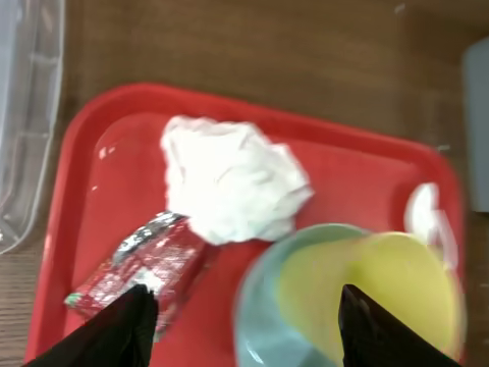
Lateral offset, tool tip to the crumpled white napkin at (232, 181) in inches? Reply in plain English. Estimate: 0.4 in left.
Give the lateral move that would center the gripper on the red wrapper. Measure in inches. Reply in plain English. 2.6 in left to line up with the red wrapper.
